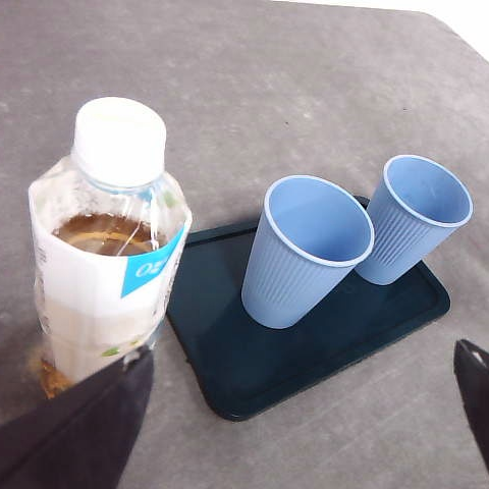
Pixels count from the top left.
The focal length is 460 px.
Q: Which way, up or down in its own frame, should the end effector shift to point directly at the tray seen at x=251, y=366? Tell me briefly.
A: It's down.
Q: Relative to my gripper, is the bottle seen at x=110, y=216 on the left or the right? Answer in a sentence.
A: With respect to the fingers, the bottle seen at x=110, y=216 is located on the left.
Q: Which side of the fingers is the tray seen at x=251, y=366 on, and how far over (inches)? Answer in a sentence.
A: Compared with the fingertips, the tray seen at x=251, y=366 sits off to the side by 1.7 inches to the left.
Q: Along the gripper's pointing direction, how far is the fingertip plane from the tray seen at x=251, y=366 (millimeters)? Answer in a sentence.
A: In the gripper's forward direction, the gap from the tips to the tray seen at x=251, y=366 measures 193 millimeters.
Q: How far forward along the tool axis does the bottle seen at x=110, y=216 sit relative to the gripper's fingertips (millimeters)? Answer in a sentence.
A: The approach-axis offset between the TCP and the bottle seen at x=110, y=216 is 65 millimeters.
